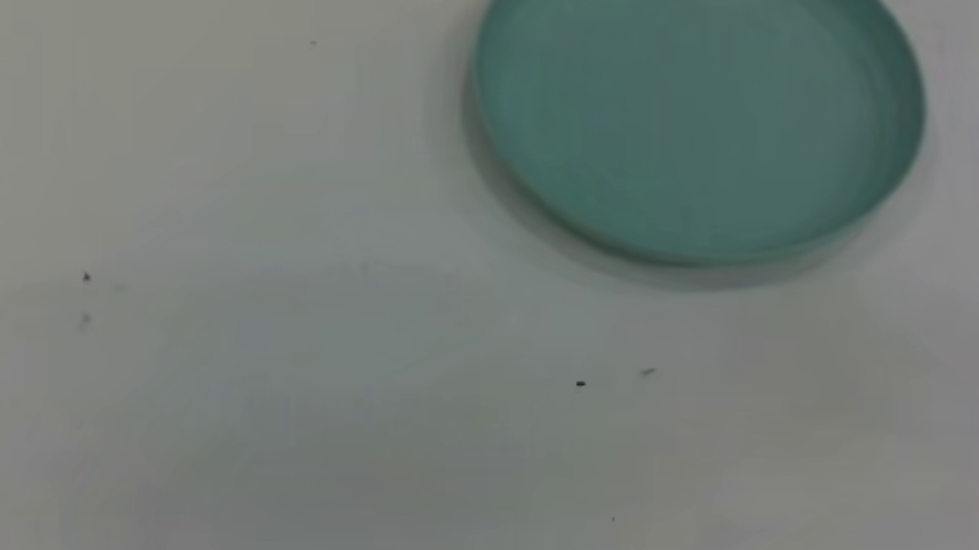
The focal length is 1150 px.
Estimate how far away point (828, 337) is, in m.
0.477
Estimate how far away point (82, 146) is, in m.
0.522
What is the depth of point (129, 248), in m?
0.497
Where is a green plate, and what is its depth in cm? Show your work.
Pixel: (696, 87)
Edge pixels: (475, 89), (923, 89)
Size in the image = 923 - 475 = 448 px
True size ≈ 19.7 cm
Distance = focal length × true size / size in the image = 1150 × 19.7 / 448 = 50.6 cm
